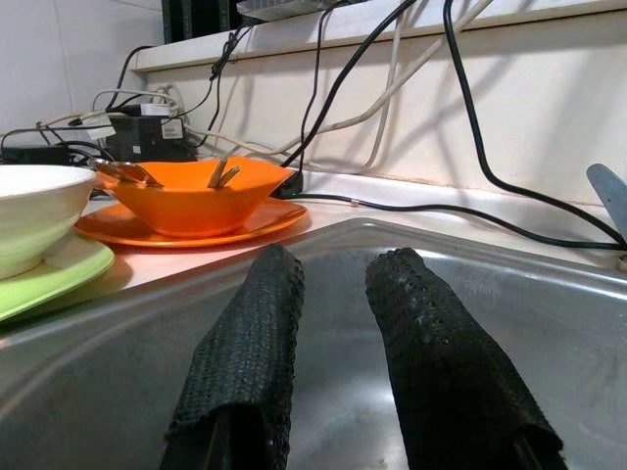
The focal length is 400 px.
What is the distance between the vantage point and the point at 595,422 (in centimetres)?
26.7

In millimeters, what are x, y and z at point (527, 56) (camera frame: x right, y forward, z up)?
(207, 378, 169)

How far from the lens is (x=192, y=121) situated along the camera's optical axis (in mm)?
779

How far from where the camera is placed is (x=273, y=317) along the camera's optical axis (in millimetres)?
68

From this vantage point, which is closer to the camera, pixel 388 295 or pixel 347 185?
pixel 388 295

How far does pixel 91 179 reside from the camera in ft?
0.913

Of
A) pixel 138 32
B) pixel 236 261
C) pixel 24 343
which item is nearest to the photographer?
pixel 24 343

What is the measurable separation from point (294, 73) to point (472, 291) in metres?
0.420

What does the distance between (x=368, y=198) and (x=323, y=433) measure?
0.931 ft

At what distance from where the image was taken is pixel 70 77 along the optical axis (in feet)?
2.547

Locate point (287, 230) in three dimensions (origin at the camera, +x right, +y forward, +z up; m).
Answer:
(-0.027, 0.414, 0.001)

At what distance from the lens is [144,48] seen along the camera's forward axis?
0.811m

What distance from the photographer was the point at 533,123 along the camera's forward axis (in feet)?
1.269

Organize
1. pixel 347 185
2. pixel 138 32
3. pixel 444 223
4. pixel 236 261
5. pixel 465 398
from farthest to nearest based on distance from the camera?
pixel 138 32
pixel 347 185
pixel 444 223
pixel 236 261
pixel 465 398

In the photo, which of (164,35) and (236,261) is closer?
(236,261)

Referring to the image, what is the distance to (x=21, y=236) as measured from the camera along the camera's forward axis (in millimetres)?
247

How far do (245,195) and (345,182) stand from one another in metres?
0.224

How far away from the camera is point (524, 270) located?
304 millimetres

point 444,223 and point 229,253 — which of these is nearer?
point 229,253

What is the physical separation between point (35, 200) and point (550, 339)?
35.0 centimetres

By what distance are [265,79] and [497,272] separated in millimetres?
476

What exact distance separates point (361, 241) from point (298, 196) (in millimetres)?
192

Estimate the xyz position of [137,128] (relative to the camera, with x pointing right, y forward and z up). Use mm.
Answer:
(-306, 687, 179)
